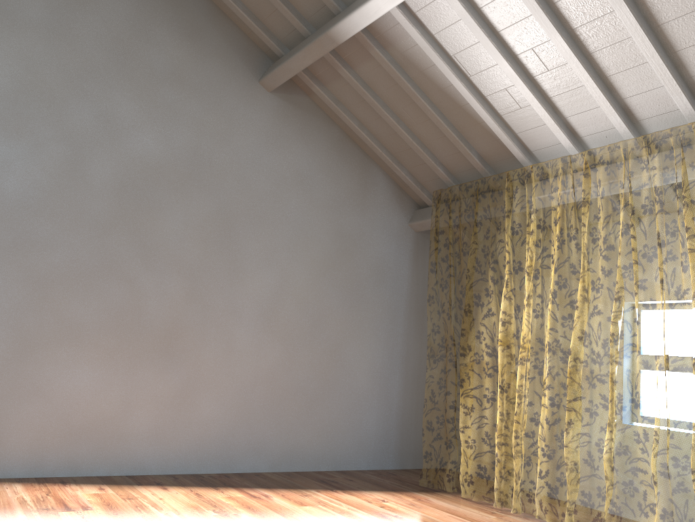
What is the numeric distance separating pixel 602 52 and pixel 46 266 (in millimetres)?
3901

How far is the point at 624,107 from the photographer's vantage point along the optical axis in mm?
3998

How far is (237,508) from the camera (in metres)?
3.67

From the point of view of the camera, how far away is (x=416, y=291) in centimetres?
602

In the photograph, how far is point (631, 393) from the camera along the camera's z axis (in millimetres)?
11766

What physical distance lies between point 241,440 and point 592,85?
3659mm

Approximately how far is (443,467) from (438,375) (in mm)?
2325

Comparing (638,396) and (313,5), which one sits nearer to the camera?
(313,5)

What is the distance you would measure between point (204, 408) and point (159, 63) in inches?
107

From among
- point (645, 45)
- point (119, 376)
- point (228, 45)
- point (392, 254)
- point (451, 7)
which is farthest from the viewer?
point (392, 254)

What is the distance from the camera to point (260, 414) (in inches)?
194

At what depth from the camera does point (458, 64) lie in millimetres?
4346

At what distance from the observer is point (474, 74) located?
171 inches

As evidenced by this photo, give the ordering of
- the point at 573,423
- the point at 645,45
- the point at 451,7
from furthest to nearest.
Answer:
the point at 573,423 > the point at 451,7 > the point at 645,45

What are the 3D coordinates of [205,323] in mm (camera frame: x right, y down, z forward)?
(-1115, 495, 4744)

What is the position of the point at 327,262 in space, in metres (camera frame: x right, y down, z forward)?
(-0.18, 0.01, 5.45)

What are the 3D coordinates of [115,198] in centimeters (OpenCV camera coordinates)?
(-171, -46, 443)

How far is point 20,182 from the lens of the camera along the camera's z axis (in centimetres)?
408

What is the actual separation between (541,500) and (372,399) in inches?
310

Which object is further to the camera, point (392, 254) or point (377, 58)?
point (392, 254)

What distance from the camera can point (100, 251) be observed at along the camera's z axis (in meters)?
4.34

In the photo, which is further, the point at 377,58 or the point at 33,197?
the point at 377,58

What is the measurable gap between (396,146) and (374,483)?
2924 mm
